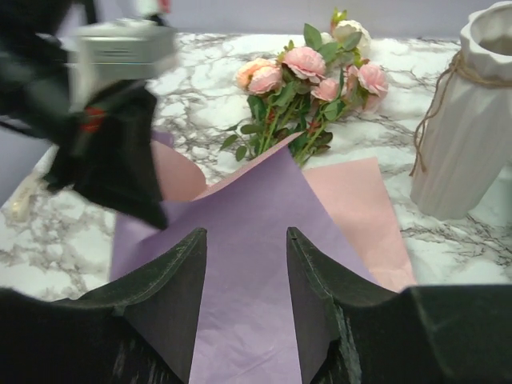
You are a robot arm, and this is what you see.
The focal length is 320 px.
Q: Do you know how far the fingertips are from the paper located at (246, 344), in millimeters? Format: JSON
A: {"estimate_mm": 294}
Q: Say whether the arm needs to shift left or right to align with the whitish vase. Format: JSON
A: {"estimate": "right"}
Q: Along the gripper's pointing direction, how far is the fingertip plane from the whitish vase, in millimeters? Format: JSON
A: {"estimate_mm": 133}
